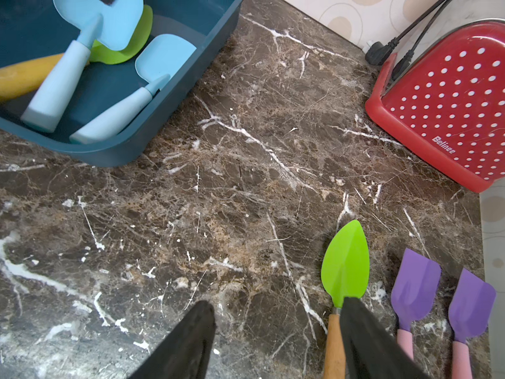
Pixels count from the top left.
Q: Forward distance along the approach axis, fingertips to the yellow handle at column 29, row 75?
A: That'd be 7.6 inches.
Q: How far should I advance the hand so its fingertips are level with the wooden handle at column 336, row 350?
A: 3.0 inches.
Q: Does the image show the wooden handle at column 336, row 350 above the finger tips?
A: No.
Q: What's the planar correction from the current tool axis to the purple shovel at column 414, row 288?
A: The gripper should go 7.5 inches right and 6.4 inches down.
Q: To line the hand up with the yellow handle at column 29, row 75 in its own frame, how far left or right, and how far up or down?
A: In the gripper's frame, pointing the fingers straight at the yellow handle at column 29, row 75 calls for a shift of 10.8 inches left and 3.4 inches up.
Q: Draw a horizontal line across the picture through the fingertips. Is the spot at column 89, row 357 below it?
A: Yes.
